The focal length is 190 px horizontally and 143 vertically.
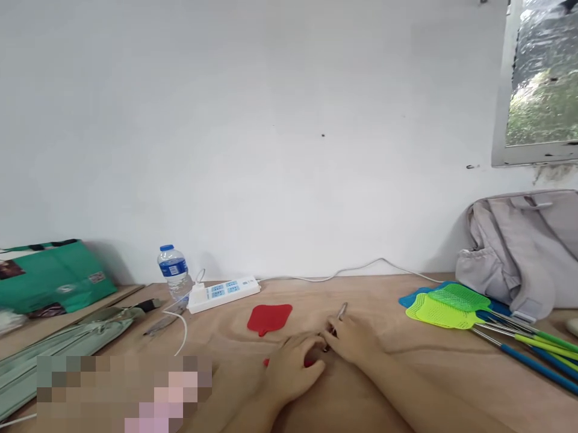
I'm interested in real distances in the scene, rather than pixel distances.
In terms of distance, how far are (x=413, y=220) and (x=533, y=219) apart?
0.284 metres

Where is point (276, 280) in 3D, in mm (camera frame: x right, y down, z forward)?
(-38, 293, 664)

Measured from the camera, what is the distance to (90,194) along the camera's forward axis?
0.853 metres

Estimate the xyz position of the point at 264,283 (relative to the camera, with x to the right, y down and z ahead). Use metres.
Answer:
(-0.079, 0.301, 0.662)

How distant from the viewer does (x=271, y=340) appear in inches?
16.08

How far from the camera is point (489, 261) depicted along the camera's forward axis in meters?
0.422

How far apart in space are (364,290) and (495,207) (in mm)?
484

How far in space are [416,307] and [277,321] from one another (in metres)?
0.344

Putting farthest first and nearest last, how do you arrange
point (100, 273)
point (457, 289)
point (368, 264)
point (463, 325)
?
point (100, 273), point (368, 264), point (457, 289), point (463, 325)

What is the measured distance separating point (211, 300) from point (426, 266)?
0.691m

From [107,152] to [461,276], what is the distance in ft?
4.183

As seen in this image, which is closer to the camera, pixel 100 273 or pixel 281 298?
pixel 281 298

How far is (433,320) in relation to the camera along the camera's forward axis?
385 millimetres

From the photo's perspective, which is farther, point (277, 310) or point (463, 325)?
point (277, 310)

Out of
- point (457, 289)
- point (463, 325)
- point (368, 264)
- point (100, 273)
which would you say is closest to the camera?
point (463, 325)

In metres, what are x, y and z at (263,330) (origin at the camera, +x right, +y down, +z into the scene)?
(-0.056, 0.345, 0.442)

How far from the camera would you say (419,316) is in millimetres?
404

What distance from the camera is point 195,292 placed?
58.1 centimetres

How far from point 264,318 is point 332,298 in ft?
0.629

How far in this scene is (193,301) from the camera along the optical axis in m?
0.577

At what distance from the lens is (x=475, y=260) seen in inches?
17.20

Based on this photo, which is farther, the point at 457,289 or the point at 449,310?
the point at 457,289

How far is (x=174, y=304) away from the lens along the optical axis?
1.974 ft
